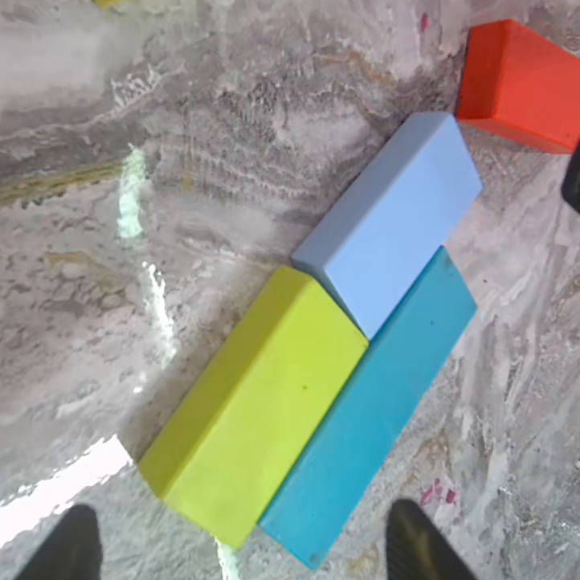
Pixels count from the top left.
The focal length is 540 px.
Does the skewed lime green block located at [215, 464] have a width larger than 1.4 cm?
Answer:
Yes
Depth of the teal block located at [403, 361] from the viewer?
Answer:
Its depth is about 16.1 cm.
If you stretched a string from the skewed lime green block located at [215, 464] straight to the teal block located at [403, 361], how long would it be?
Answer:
It's about 6.5 cm.
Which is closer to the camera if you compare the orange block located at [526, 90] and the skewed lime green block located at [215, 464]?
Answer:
That's the skewed lime green block.
